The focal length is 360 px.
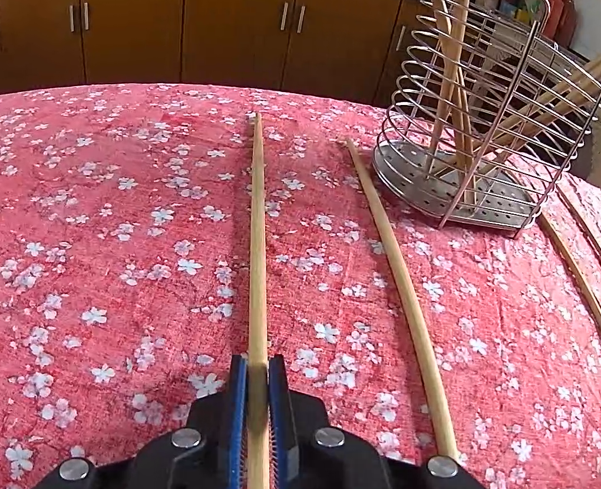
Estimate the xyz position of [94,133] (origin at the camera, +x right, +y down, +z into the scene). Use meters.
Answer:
(-0.141, -0.081, 0.217)

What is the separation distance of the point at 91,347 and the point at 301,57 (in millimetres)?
1330

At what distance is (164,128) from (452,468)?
0.817 feet

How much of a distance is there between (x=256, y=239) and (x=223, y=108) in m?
0.150

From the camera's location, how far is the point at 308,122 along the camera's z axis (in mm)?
274

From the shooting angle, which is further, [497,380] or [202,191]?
[202,191]

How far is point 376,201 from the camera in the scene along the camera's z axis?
211mm

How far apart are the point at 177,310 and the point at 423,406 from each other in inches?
4.25

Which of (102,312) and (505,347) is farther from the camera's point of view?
(505,347)

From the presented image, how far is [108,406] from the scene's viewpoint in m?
0.103

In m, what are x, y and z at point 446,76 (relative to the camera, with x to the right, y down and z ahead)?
(0.080, -0.090, 0.170)

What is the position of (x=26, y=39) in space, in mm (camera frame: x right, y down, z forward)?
(-986, -815, 911)

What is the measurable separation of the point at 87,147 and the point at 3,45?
55.13 inches

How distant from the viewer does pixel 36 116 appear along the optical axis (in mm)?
224

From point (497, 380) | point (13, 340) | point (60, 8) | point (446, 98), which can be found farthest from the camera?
point (60, 8)

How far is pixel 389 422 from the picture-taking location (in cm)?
12.4

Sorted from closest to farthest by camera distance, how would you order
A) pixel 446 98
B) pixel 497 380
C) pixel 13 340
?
pixel 13 340
pixel 497 380
pixel 446 98

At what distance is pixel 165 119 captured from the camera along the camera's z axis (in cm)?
24.1

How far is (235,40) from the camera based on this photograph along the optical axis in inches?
44.90

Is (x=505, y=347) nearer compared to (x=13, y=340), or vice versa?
(x=13, y=340)

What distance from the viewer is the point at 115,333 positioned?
0.406ft

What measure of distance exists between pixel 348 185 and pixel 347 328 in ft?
0.342

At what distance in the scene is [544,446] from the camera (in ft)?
0.411
